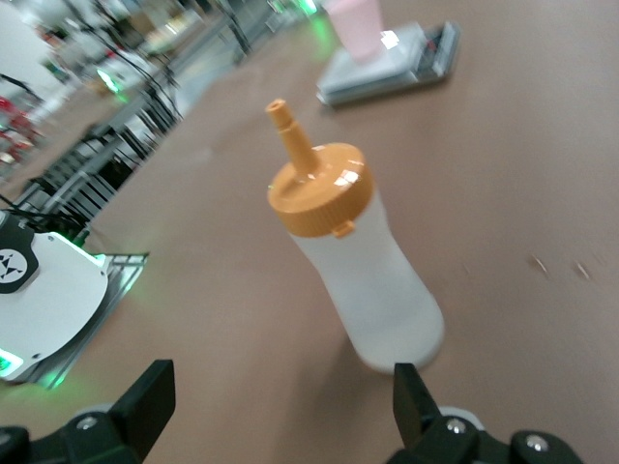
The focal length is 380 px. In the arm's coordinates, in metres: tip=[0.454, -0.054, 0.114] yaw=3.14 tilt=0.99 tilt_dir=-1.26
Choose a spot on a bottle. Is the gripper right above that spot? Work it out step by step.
Bottle: at (323, 195)
Going straight down, the gripper lands at: (376, 445)
Gap right in the image ≈ 0.040 m, after correcting for the viewing angle (in raw pixels, the point is left of the landing spot)
Gap up in the image ≈ 0.052 m
Image right, in the arm's axes = (cos(yaw), sin(yaw)) = (cos(3.14), sin(3.14)) = (-1.000, 0.002)
Image up, in the arm's axes = (-sin(yaw), cos(yaw)) = (-0.002, -1.000)
Move = gap right · image right + gap up · image up = 0.040 · (-1.000, 0.002) + 0.052 · (-0.002, -1.000) = (-0.040, -0.052) m
Goal = tip + move = (0.454, -0.054) + (-0.040, -0.052) = (0.414, -0.106) m
Distance to move = √((-0.040)² + (-0.052)²) = 0.066 m
Lined up (within 0.02 m)? 0.066 ≥ 0.02, so no
